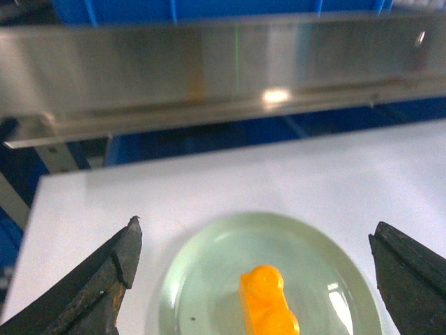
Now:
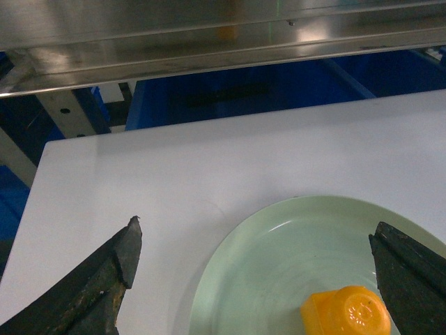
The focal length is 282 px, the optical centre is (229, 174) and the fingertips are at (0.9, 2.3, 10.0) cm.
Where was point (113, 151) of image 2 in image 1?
[99, 183]
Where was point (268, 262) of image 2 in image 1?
[217, 261]
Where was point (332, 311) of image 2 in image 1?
[251, 282]
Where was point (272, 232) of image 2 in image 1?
[221, 240]
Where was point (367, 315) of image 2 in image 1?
[269, 280]
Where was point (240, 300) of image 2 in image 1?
[196, 289]
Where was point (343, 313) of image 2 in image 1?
[256, 281]
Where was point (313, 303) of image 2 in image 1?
[242, 281]
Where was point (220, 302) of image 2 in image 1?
[181, 292]
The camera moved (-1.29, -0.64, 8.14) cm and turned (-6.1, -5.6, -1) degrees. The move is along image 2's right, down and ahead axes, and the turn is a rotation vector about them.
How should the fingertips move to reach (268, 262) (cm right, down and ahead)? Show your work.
Same point in image 1: (217, 261)
Lens distortion: small
With the camera's turn undone = (217, 261) rotated by (6.1, 5.6, 1) degrees = (243, 229)
Shift in y = 229 - 262 = -33 px
Pixels from centre = 229 - 174 = 55 px
Depth = (focal length × move down - pixels from centre × move ahead) / shift = (282 × (-0.64) - 55 × 8.14) / (-33) = (-180.48 - 447.7) / (-33) = -628.18 / (-33) = 19.0 cm
Right of the camera = (x - centre x) × depth / focal length = (268 - 229) × 19.0 / 282 = 2.6 cm
Down from the camera = (y - centre y) × depth / focal length = (262 - 174) × 19.0 / 282 = 5.9 cm
From the fingertips = (right, down, depth) - fingertips = (2.6, 5.9, 19.0) - (0.9, 2.3, 10.0) = (1.7, 3.6, 9.0) cm
Would closing now pinch that exact spot? no
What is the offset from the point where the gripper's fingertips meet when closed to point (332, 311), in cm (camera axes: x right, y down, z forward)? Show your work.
Same point in image 1: (251, 282)
Lens distortion: small
With the camera's turn undone = (251, 282) rotated by (6.1, 5.6, 1) degrees = (276, 250)
Shift in y = 250 - 311 = -61 px
Pixels from centre = 250 - 174 = 76 px
Depth = (focal length × move down - pixels from centre × move ahead) / shift = (282 × (-0.64) - 76 × 8.14) / (-61) = (-180.48 - 618.64) / (-61) = -799.12 / (-61) = 13.1 cm
Right of the camera ≈ 4.9 cm
Down from the camera ≈ 6.5 cm
From the fingertips = (right, down, depth) - fingertips = (4.9, 6.5, 13.1) - (0.9, 2.3, 10.0) = (4.0, 4.2, 3.1) cm
Would closing now pinch that exact spot? no
